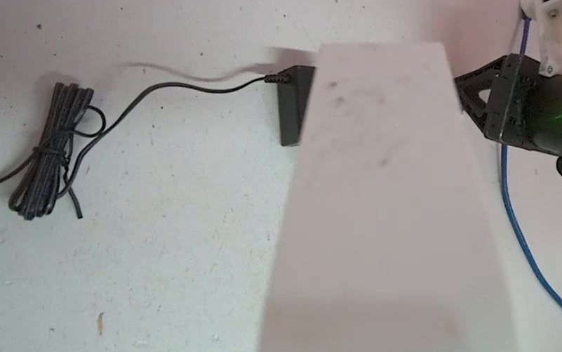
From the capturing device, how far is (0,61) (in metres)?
0.255

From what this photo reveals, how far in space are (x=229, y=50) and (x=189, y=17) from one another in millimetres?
31

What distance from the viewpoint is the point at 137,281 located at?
0.283 meters

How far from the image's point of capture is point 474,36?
0.461m

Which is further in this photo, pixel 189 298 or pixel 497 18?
pixel 497 18

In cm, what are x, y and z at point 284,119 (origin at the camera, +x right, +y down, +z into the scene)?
(0.5, -3.7, 32.4)

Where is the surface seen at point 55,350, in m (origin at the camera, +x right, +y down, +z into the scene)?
(-0.102, 0.074, 0.264)

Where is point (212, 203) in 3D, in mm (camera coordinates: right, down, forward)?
(-38, 13, 305)

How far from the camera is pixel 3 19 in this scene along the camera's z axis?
10.11 inches

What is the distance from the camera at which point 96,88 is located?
27.6cm

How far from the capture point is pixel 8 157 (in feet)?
0.840

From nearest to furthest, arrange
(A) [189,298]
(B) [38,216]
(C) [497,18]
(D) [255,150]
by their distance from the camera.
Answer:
(B) [38,216], (A) [189,298], (D) [255,150], (C) [497,18]

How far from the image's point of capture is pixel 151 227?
0.943ft

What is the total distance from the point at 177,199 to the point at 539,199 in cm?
40.6

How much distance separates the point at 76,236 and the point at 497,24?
1.475 feet

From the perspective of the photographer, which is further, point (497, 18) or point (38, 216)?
point (497, 18)

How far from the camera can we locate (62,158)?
0.839ft

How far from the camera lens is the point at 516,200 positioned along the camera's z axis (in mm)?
475

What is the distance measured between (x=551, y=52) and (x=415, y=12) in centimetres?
13.3

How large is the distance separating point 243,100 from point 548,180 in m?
0.395

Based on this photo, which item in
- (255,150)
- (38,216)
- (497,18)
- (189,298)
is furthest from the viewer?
(497,18)
